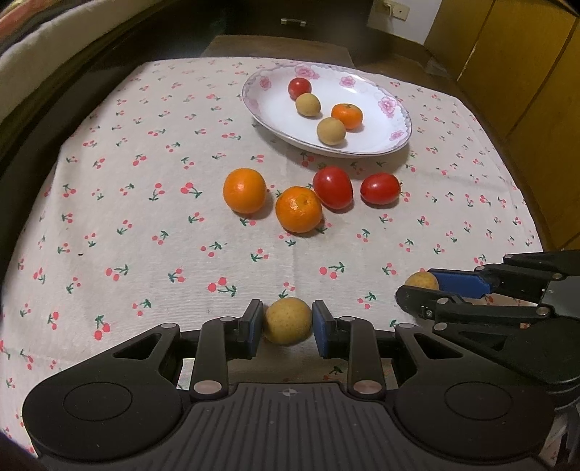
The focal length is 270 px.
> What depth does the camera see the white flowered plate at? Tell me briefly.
Looks like 27.6 cm.
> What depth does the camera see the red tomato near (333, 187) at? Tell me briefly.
Looks like 20.9 cm.
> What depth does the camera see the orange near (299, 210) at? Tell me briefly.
Looks like 19.1 cm.
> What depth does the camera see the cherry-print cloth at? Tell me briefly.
Looks like 18.5 cm.
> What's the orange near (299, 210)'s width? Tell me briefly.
3.3 cm wide.
